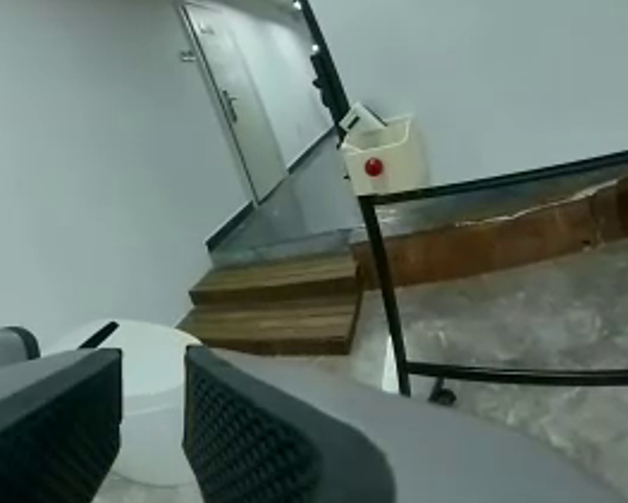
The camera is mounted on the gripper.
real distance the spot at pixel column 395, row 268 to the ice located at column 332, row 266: no ice in this image
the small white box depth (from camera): 0.63 meters
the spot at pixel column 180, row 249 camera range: 2.18 meters
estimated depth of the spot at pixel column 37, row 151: 1.25 meters
